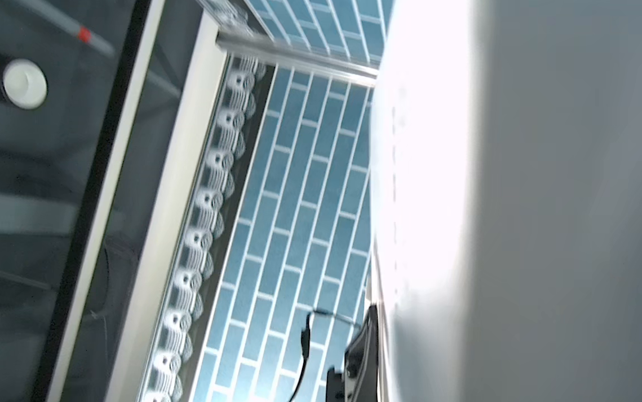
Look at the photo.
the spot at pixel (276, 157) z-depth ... 84 cm
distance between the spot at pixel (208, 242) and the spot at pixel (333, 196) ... 27 cm
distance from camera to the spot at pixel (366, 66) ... 79 cm
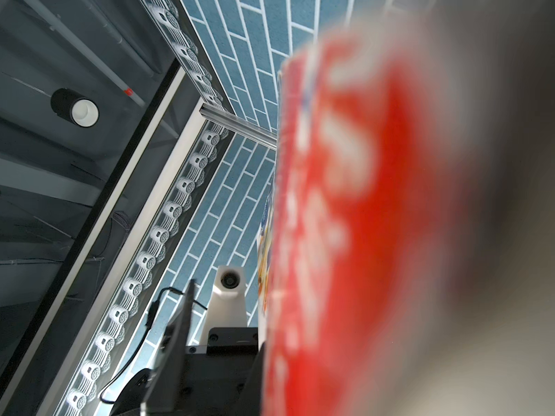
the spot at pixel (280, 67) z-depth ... 44 cm
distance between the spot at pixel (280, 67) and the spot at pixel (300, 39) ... 9 cm
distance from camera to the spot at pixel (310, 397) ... 6 cm
